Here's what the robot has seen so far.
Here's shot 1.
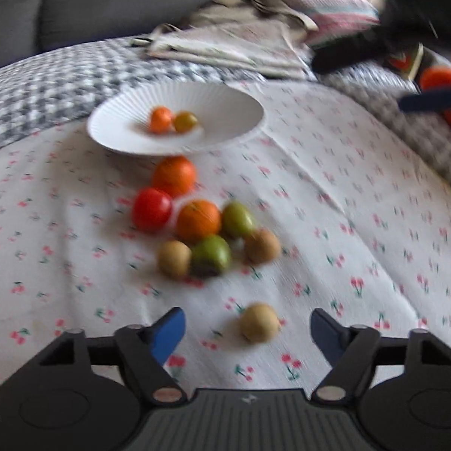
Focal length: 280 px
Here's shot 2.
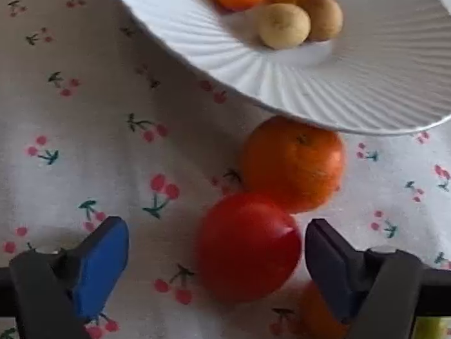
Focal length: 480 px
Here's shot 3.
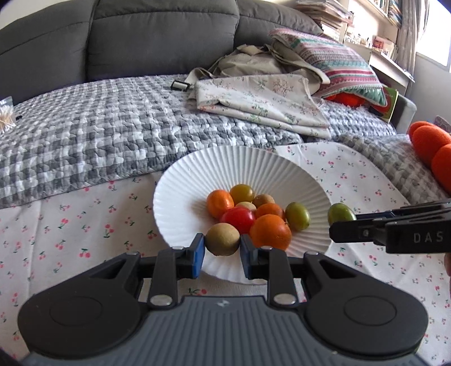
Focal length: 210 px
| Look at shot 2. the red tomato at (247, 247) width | 36 mm |
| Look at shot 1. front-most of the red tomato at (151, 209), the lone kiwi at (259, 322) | The lone kiwi |
